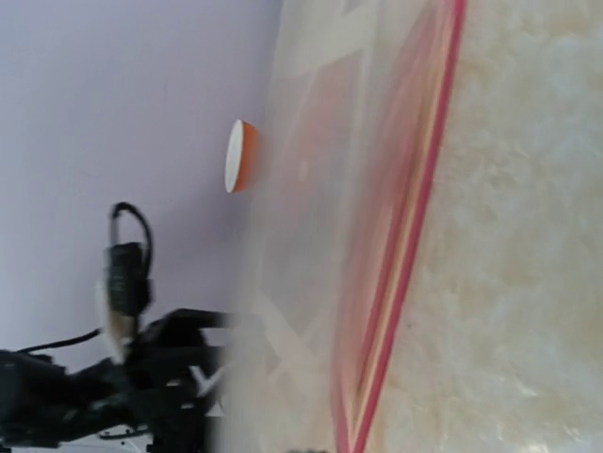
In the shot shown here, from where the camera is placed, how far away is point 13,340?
0.807 metres

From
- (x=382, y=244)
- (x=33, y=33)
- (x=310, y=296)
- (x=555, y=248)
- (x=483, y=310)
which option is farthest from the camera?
(x=33, y=33)

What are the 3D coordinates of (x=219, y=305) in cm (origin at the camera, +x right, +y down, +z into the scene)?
(-14.9, 14.9, 90.6)

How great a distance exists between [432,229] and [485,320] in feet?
0.261

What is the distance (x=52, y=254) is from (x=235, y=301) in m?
0.350

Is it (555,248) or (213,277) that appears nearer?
(555,248)

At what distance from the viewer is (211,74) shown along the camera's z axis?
0.832 metres

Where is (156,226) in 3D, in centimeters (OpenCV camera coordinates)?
(-25.3, -0.2, 85.0)

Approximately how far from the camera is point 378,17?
42.6 cm

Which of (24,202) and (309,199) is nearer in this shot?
(309,199)

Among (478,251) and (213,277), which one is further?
(213,277)

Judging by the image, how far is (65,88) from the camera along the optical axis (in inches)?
30.05

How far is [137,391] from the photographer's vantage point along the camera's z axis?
342 mm

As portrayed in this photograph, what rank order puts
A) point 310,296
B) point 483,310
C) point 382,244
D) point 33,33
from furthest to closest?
point 33,33 > point 310,296 > point 382,244 > point 483,310

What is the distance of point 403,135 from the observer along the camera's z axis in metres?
0.360

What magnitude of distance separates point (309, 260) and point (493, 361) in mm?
298

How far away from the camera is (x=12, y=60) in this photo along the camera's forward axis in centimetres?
72.8

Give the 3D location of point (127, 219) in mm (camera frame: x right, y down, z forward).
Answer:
(-300, -13, 827)

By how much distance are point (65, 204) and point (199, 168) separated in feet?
0.811

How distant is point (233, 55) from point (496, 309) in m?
0.721

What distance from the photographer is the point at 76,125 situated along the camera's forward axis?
0.780 meters

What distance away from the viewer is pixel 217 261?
891 mm

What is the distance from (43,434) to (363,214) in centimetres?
33.4
